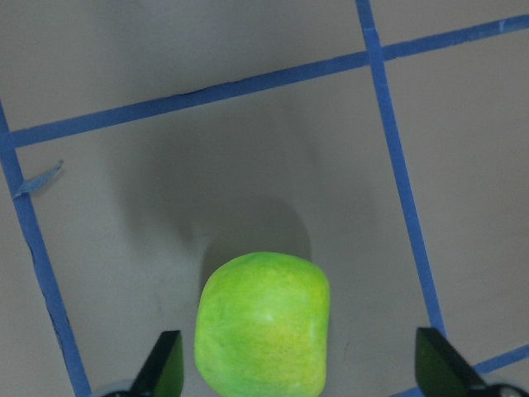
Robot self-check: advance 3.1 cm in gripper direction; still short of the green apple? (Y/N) N
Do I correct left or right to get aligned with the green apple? Left
